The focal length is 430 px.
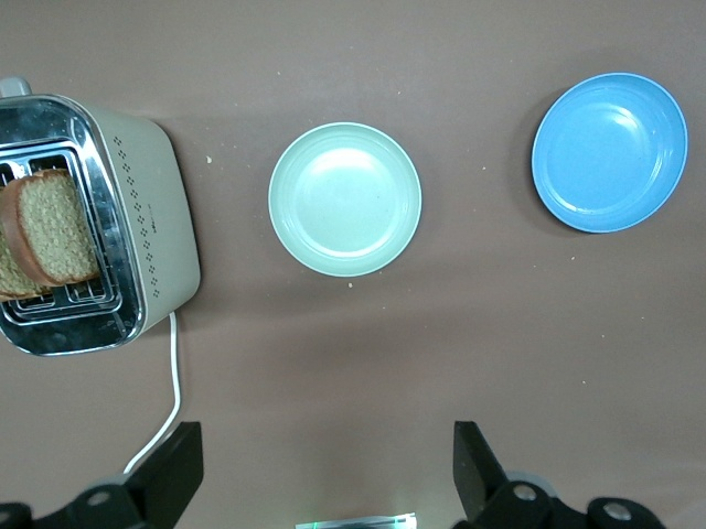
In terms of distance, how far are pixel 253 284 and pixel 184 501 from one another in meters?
0.482

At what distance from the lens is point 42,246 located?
37.5 cm

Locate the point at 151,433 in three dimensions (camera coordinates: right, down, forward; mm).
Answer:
(-316, 254, 655)

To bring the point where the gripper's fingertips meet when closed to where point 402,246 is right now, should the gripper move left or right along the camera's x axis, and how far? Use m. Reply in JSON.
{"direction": "right", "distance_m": 0.070}

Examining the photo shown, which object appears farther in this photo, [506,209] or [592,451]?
[592,451]

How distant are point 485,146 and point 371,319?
28.2cm

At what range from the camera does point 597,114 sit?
545 mm

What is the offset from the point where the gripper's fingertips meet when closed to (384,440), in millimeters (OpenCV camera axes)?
(53, 201, 491)

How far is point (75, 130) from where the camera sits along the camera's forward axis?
0.385 m

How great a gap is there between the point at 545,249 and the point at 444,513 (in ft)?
1.470

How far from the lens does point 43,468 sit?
668 millimetres

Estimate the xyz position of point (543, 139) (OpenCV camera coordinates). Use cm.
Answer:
(23.9, -16.7, 54.5)

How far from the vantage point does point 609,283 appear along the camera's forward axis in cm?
60.0

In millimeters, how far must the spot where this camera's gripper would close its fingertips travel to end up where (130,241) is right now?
340

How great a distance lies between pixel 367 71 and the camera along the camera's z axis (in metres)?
0.542

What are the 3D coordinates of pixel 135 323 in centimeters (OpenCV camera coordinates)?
(-22.5, 5.5, 43.2)

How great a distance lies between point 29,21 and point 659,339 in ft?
3.109

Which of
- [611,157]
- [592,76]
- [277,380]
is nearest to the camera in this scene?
[592,76]

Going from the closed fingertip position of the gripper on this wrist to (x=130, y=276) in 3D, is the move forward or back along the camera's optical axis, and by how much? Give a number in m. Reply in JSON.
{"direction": "forward", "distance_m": 0.255}

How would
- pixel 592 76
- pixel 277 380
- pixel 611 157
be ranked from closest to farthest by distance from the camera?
pixel 592 76 → pixel 611 157 → pixel 277 380

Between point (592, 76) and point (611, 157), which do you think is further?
point (611, 157)

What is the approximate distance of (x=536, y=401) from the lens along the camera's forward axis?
0.641 metres

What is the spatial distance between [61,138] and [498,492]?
44.8 cm

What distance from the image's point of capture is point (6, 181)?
1.327ft

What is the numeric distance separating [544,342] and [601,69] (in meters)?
0.372

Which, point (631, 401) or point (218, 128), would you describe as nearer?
point (218, 128)

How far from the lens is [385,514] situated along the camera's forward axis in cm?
68.5
